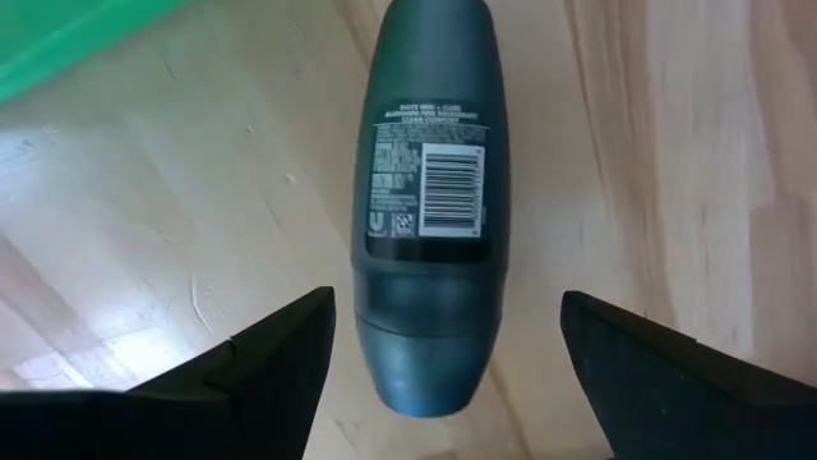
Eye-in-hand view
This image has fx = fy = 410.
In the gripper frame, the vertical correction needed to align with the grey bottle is 1.3 in up.
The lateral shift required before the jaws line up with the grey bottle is 0.3 in left.
